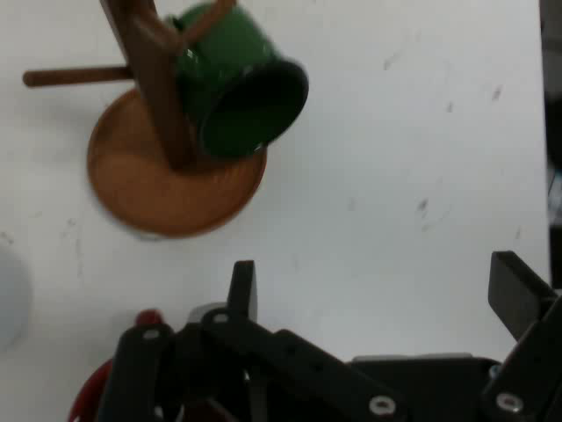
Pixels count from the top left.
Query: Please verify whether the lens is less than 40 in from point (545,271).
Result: yes
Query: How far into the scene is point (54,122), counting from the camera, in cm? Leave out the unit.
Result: 47.4
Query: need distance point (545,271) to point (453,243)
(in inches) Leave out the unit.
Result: 3.0
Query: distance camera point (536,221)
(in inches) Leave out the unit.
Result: 18.0
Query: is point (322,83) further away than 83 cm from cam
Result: no
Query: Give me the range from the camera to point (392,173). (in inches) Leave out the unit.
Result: 18.4
